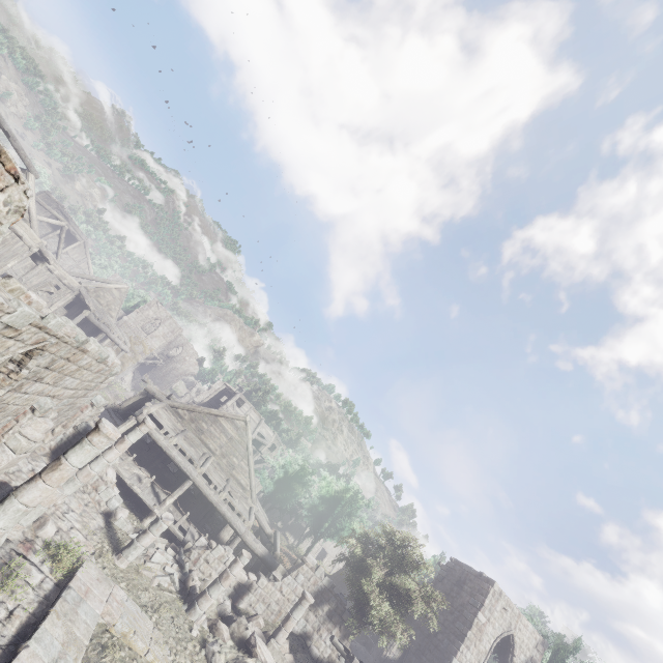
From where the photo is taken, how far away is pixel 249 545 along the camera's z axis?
1827cm

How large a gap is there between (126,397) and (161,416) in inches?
1228

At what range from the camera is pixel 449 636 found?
21188 mm

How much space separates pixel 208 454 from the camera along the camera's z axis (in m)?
20.6

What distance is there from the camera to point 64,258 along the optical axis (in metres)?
47.3

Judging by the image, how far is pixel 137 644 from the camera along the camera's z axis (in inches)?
387

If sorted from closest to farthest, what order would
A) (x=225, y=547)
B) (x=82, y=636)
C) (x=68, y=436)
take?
(x=82, y=636) → (x=68, y=436) → (x=225, y=547)

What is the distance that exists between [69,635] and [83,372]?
6.88m

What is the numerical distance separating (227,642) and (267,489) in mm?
18714

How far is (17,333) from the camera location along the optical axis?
637 cm

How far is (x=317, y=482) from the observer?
3044 centimetres

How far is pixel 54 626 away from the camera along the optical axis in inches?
297

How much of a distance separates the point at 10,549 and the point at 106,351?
5729 mm

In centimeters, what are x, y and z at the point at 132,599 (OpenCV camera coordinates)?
(-686, 921, 1140)

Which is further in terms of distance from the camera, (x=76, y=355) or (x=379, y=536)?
(x=379, y=536)

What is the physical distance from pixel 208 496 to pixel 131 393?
37.4 m

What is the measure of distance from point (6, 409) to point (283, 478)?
26457mm

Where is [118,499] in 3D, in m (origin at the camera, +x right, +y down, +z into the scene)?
(-9.78, 7.73, 15.23)

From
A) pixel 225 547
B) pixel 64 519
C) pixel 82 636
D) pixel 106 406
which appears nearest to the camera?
pixel 82 636

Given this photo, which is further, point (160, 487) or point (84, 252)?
point (84, 252)

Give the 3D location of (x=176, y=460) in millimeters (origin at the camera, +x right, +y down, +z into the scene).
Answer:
(-8446, 7034, 18078)

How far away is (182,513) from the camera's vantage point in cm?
1947

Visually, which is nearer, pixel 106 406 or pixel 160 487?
pixel 160 487
